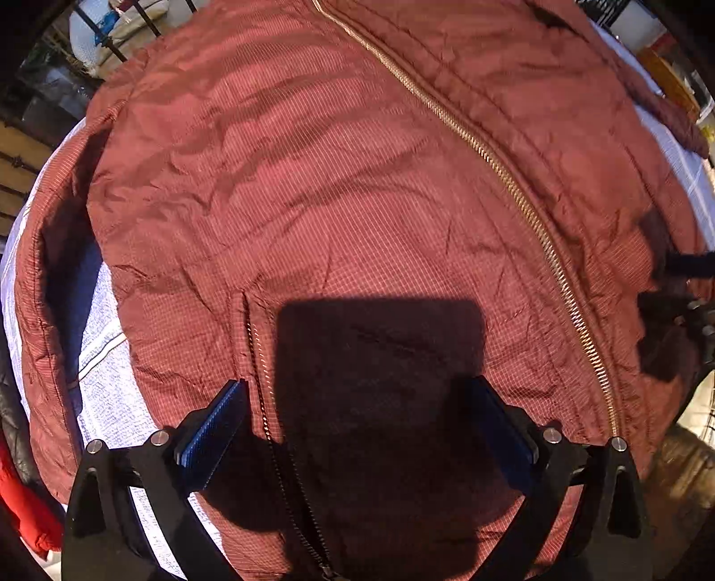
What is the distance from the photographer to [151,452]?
54mm

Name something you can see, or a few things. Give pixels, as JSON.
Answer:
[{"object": "dark metal railing", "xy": [115, 50]}, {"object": "maroon grid-patterned quilted jacket", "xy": [339, 188]}, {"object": "small pocket zipper", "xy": [264, 389]}]

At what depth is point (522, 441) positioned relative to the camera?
0.209 ft

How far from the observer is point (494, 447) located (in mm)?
80

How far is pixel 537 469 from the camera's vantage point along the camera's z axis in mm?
52

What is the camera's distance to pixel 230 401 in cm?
9.3
